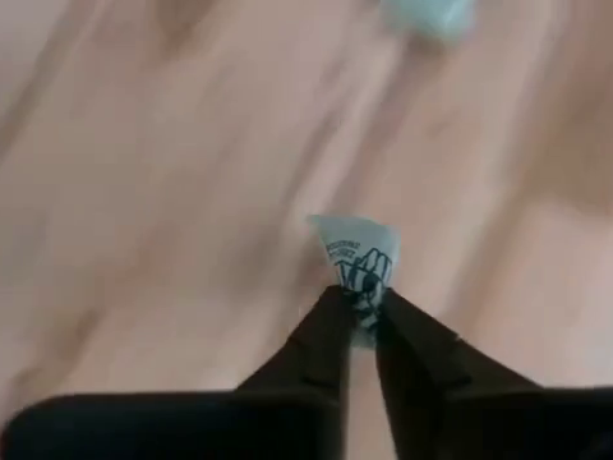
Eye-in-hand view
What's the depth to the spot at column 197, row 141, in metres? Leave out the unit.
0.126
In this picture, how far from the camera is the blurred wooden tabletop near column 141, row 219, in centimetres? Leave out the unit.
12.3
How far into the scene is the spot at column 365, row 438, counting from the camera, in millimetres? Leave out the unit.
120
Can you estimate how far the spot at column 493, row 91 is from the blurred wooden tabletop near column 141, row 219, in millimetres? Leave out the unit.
120
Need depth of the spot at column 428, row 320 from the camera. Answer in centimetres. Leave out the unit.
8.2
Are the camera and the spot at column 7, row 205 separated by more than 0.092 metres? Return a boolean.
True
